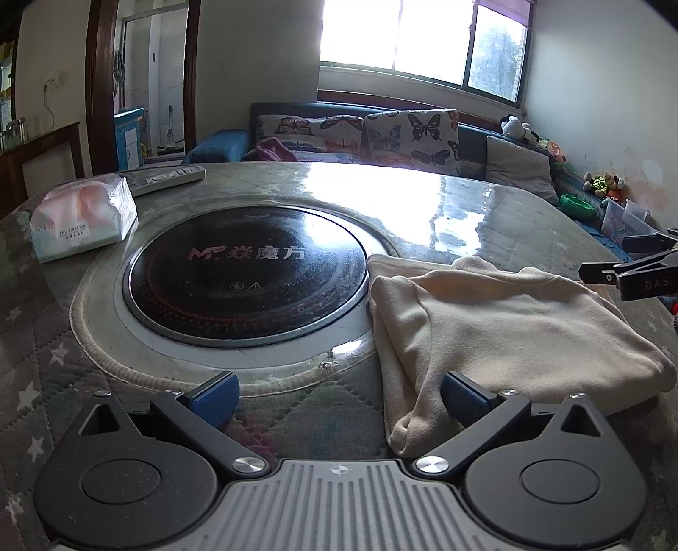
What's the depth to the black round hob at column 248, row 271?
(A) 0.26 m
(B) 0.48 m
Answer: A
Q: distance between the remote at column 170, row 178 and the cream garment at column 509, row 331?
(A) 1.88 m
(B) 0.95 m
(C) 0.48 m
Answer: C
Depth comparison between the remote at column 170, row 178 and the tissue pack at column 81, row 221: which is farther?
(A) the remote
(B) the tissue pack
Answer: A
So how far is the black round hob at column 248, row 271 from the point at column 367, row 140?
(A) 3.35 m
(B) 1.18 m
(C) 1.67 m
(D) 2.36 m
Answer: C
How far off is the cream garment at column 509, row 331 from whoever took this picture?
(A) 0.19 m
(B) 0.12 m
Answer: A
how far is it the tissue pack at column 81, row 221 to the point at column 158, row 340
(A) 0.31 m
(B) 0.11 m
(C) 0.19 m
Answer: C
